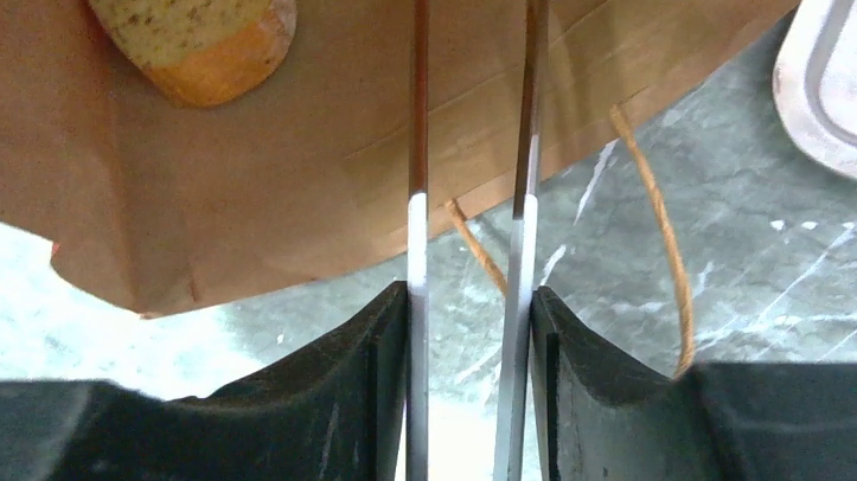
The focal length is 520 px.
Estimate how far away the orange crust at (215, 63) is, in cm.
22.9
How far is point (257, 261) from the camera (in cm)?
22.3
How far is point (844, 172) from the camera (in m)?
0.18
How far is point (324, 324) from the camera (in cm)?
22.4
